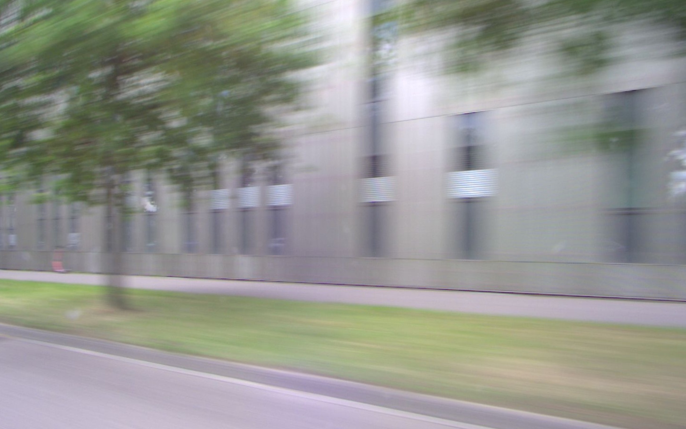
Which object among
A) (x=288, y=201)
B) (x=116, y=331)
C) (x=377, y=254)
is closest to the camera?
(x=116, y=331)

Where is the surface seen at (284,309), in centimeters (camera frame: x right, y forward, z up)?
(-122, 939, -189)

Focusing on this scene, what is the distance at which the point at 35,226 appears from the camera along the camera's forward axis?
21.8 metres

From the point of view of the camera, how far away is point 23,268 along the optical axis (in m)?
22.0

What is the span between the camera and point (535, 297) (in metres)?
11.3

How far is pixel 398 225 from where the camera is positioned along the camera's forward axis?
43.2 feet

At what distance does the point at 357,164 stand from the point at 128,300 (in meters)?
7.25

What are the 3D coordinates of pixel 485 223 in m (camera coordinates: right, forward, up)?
(3.54, 11.96, -0.24)

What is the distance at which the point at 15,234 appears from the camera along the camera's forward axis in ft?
73.5

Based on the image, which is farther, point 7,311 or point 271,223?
point 271,223

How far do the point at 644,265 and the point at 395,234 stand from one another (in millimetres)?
5732

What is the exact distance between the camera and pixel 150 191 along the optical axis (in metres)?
18.4

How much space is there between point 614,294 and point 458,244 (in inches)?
141

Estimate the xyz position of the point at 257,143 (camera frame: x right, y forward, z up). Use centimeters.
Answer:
(-222, 1191, 177)

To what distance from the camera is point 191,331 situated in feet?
22.7

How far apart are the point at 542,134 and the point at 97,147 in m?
11.0

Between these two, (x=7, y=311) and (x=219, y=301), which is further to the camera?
(x=219, y=301)

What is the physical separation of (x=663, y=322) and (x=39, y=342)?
10.4 metres

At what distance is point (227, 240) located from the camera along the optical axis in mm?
16021

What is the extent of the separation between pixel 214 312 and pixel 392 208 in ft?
20.5

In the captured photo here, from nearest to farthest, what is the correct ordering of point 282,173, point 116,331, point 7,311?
point 116,331 < point 7,311 < point 282,173

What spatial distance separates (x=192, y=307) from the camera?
930 cm
